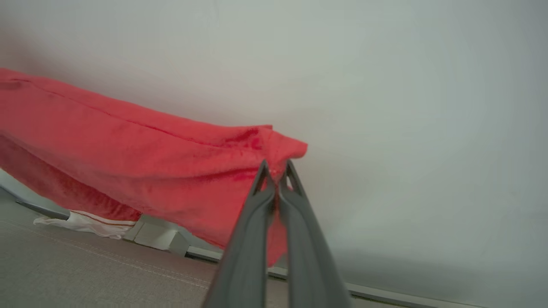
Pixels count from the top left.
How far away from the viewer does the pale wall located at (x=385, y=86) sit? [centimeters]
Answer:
approximately 15.9 cm
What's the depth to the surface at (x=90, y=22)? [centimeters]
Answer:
approximately 17.0 cm
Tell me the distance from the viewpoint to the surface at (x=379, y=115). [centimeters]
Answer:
approximately 17.4 cm
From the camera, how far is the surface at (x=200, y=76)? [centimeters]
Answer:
approximately 18.3 cm
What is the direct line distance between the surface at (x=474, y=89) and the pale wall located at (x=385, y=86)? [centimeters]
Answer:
approximately 6.5 cm
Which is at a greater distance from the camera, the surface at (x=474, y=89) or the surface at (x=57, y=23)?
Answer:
the surface at (x=57, y=23)
